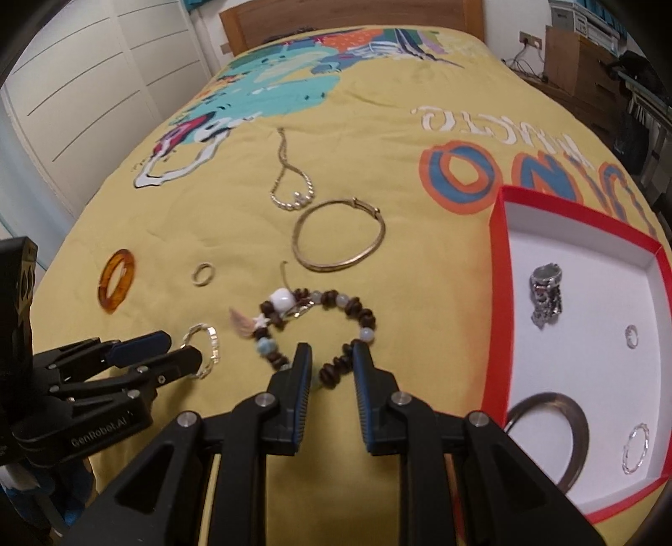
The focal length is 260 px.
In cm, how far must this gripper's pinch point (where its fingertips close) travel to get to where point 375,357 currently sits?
2.2

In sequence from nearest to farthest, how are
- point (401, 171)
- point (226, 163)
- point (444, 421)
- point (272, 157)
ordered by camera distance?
1. point (444, 421)
2. point (401, 171)
3. point (272, 157)
4. point (226, 163)

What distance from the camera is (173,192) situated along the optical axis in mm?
283

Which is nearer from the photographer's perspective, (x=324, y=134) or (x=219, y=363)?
(x=219, y=363)

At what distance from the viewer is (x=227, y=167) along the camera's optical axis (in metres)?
0.276

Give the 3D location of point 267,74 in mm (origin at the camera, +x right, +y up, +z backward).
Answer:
(-218, 703, -642)

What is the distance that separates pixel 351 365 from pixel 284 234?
0.367 ft

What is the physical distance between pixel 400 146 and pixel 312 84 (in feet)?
1.244

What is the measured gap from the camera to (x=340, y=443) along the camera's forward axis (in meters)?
0.110

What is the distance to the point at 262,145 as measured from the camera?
289 millimetres

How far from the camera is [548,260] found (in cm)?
14.0

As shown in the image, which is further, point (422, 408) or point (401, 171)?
point (401, 171)

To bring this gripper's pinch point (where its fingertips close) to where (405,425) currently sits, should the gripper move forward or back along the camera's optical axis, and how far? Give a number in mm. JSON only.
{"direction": "back", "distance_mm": 61}

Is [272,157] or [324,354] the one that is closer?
[324,354]

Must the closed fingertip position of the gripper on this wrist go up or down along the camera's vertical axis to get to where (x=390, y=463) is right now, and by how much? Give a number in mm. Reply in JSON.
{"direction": "down", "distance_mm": 51}

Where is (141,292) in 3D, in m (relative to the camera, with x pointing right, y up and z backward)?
(-0.185, -0.010, -0.199)

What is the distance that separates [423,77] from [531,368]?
58.5cm

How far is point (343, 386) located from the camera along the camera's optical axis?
0.126m

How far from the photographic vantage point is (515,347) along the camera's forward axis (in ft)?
0.391

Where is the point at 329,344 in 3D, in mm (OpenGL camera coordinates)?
(-2, -34, -140)

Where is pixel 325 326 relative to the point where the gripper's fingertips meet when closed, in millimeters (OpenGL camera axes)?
(-5, 12, -17)

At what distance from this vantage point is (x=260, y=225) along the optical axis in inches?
8.04

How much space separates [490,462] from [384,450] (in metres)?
0.033

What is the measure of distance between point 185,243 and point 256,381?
0.156 meters

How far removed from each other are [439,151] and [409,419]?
244 millimetres

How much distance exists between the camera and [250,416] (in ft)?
0.220

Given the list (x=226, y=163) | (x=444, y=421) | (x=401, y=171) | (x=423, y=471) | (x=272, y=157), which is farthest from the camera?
(x=226, y=163)
